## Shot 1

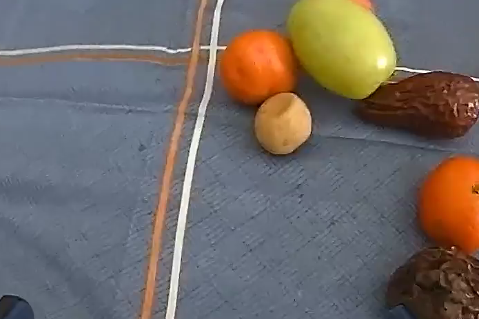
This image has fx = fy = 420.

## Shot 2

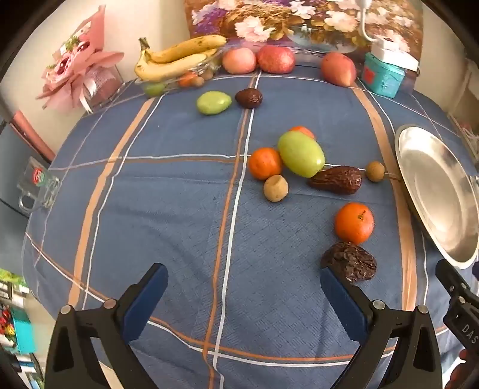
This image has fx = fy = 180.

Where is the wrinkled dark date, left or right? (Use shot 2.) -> right
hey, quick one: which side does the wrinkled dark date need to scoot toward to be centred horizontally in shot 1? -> left
